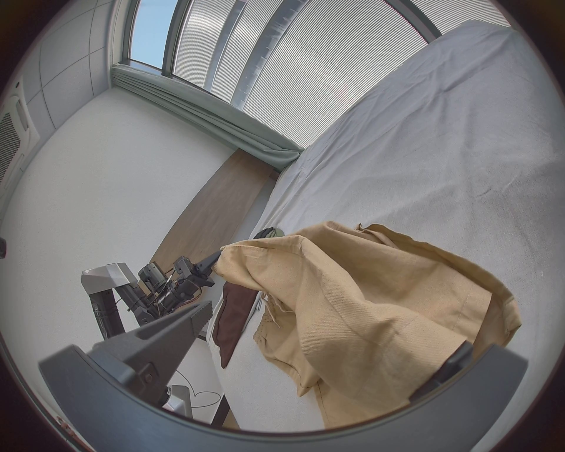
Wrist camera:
Please tell me the depth of the surface at (367, 223) as seen from the camera. In millimetres, please. Answer in a sentence.

The depth is 244 mm.

How far apart are the surface at (371, 133) and the surface at (237, 205) in real space, point to point (millimetres)? Tell me briefly.

Roughly 976 mm.

What's the depth to the surface at (388, 183) (millimetres)? Answer in a sentence.

The depth is 241 mm.

Need the closer of the surface at (243, 345) and the surface at (287, 138) to the camera. Answer in a sentence.

The surface at (243, 345) is closer.

By how much does the camera's distance to the surface at (237, 205) exceed its distance to the surface at (371, 133) (millimetres)? Tell me briefly.

Close to 750 mm.

Distance from camera to the surface at (384, 183): does it exceed 600 mm? (Y/N)

N

How much is the distance from the surface at (287, 138) to the surface at (384, 183) (millimetres)? Tell me briefly.

Approximately 1102 mm.

